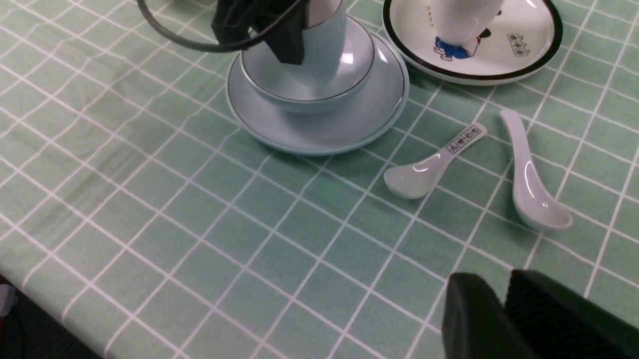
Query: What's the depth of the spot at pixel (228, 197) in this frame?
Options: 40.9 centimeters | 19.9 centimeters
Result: 40.9 centimeters
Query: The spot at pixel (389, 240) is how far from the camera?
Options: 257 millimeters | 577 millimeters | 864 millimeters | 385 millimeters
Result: 385 millimeters
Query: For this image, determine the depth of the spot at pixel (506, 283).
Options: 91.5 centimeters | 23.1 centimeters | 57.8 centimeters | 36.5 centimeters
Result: 36.5 centimeters
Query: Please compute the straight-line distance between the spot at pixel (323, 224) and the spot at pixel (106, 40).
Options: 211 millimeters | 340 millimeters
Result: 340 millimeters
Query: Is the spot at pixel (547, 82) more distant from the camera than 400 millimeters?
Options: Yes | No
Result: Yes
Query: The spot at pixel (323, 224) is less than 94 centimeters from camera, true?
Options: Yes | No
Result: Yes
